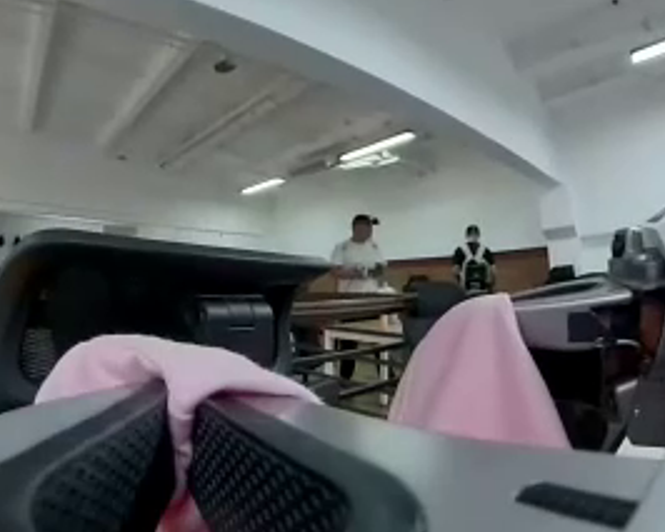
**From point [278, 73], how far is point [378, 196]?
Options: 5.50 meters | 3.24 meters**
3.24 meters

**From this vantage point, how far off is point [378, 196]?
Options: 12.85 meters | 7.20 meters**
7.20 meters

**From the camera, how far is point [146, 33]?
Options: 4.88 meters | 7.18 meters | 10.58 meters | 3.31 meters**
3.31 meters

